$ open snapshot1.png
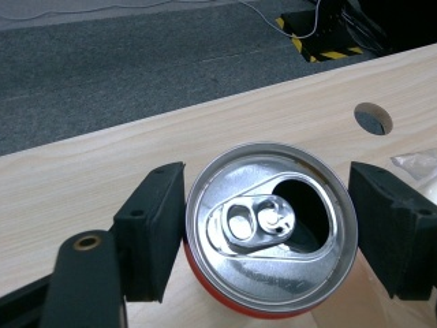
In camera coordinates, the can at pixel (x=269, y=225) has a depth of 0.09 m.
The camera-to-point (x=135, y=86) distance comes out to 1.15 m.
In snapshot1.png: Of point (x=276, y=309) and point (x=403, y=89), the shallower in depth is point (x=276, y=309).
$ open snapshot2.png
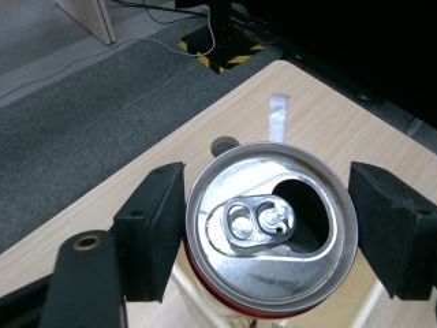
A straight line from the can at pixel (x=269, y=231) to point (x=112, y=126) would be 1.34 m long.
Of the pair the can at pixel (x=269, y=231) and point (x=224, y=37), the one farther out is point (x=224, y=37).
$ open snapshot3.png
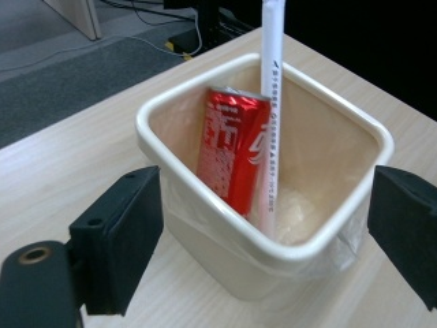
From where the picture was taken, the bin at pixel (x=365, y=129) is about 0.24 m away.
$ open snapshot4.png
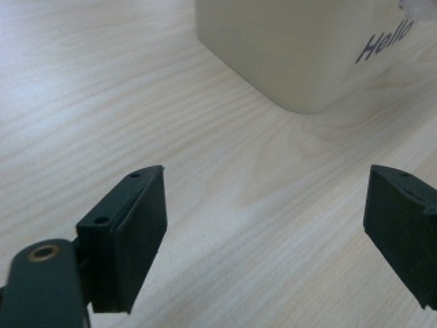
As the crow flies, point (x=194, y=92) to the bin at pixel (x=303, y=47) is 0.08 m.
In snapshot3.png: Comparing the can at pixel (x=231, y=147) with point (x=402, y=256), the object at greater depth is the can at pixel (x=231, y=147).
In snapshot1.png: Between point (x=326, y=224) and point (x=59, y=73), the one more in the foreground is point (x=326, y=224).
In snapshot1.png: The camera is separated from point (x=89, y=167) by 0.27 m.
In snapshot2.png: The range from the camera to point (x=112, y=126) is 1.32 m.
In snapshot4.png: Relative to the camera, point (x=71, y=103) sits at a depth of 0.20 m.
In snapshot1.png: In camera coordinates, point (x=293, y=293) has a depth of 0.08 m.
